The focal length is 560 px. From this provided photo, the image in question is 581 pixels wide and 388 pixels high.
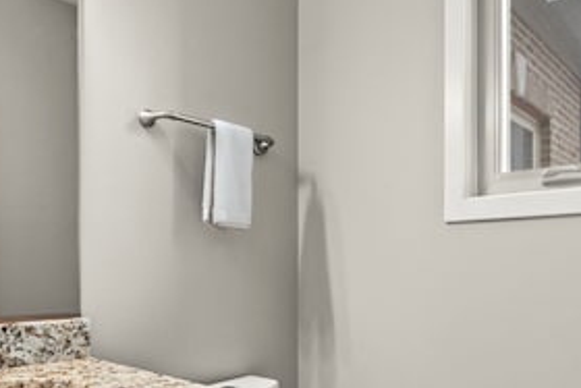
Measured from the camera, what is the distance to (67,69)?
58.2 inches

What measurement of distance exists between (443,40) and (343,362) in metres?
1.05

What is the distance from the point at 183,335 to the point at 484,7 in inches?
51.1

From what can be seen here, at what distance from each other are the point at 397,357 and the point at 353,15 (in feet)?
3.71

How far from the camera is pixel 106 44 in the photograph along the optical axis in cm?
156

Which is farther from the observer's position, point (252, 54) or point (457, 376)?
point (252, 54)

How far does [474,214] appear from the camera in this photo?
1.56 m

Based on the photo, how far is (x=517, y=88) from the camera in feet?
5.48

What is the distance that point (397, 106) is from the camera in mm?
1799

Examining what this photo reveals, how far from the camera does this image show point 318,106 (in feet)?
6.64

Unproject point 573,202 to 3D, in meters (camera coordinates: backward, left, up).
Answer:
(-1.40, -0.71, -0.03)

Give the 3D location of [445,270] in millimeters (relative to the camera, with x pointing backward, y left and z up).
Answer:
(-1620, -456, -233)

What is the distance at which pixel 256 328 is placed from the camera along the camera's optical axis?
183cm

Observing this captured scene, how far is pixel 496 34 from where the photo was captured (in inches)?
66.9

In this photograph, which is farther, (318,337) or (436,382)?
(318,337)

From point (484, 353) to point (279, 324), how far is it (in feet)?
2.33

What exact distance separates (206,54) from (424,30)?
66cm

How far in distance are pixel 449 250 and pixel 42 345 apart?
112 cm

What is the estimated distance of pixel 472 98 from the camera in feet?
5.44

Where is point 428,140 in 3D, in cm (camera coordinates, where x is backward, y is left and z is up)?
(-171, -41, 15)

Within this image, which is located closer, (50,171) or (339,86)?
(50,171)
